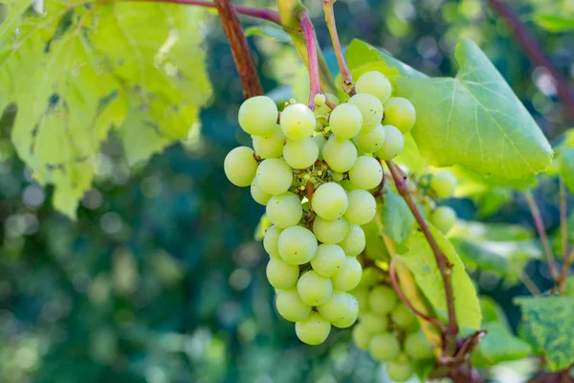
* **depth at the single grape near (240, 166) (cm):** 38.0
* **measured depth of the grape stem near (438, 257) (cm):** 44.3
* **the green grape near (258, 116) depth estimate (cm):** 36.2
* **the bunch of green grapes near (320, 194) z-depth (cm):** 36.3
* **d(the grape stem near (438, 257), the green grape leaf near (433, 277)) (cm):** 1.5
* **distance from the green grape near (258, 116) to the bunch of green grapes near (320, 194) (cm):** 4.1
